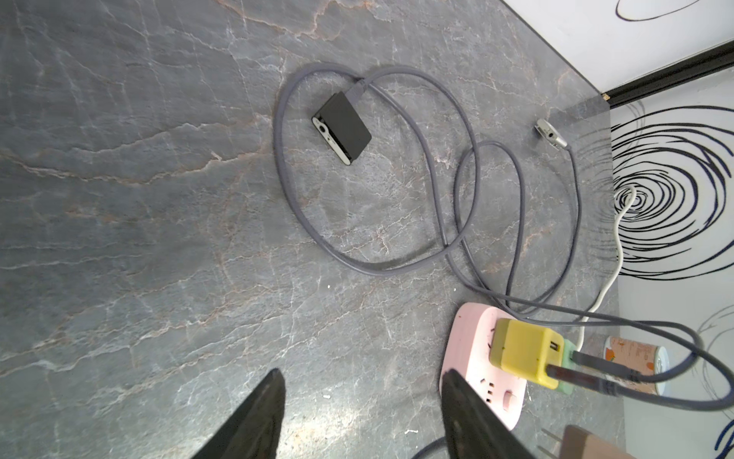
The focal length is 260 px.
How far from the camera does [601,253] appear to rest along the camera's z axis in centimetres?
46.6

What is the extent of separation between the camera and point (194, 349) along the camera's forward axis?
143 mm

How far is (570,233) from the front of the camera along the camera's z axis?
1.328 feet

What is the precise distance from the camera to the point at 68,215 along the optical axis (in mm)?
121

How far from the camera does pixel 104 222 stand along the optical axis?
0.127 m

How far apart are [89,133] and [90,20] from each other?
0.054 metres

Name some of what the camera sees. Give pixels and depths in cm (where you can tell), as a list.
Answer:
- dark grey stone bench (119, 198): 13.0 cm
- grey cord (276, 139)

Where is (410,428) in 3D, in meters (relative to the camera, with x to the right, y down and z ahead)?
(0.040, 0.156, 0.219)

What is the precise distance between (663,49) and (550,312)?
0.495 m

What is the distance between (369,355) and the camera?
20.2 cm

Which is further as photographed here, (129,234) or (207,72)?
(207,72)

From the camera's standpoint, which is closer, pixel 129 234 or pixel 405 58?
pixel 129 234

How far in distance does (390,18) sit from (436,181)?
0.145 m

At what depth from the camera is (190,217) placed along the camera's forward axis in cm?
14.6

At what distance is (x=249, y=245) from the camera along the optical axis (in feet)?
0.528

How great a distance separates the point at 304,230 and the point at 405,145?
120 millimetres

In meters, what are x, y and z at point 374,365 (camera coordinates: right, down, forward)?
(0.008, 0.099, 0.204)

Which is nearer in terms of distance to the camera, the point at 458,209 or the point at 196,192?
the point at 196,192
